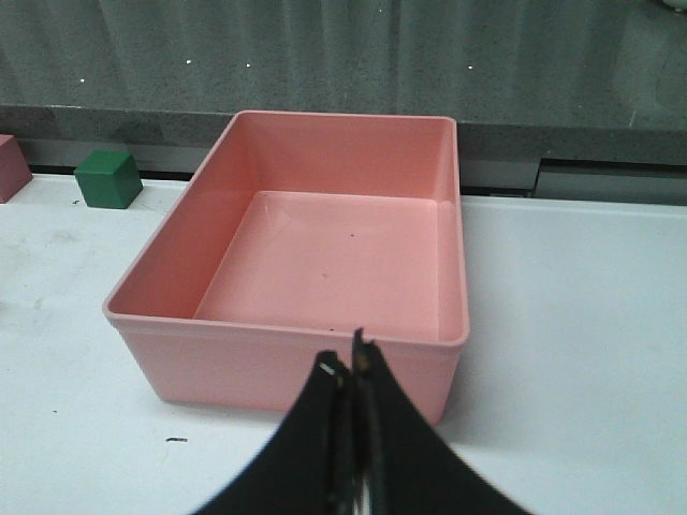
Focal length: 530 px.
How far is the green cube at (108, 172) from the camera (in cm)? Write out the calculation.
True size ≈ 6.5 cm
Edge pixels: (108, 151), (108, 207)
Apparent size = 207 - 151 = 56 px
Depth = focal length × true size / apparent size = 530 × 6.5 / 56 = 61.5 cm
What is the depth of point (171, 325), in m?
0.34
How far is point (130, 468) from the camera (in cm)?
37.5
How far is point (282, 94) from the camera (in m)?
0.64
